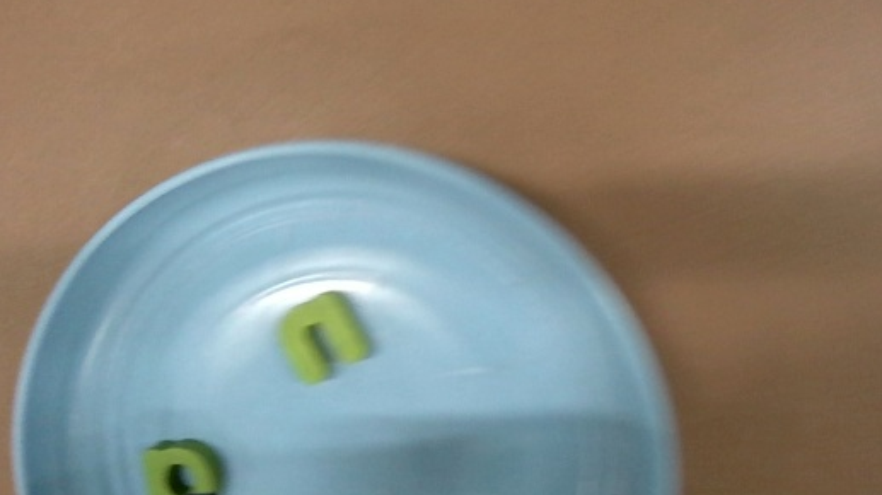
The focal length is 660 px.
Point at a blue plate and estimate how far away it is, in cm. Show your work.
Position in the image: (459, 456)
Endpoints: (16, 413), (669, 413)
Apparent size = 669 - 16 = 653 px
True size ~ 19.4 cm
Distance from the camera = focal length * true size / apparent size = 660 * 19.4 / 653 = 19.6 cm
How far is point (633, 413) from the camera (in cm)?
19.0
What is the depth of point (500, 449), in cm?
21.2
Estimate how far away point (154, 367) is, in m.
0.22
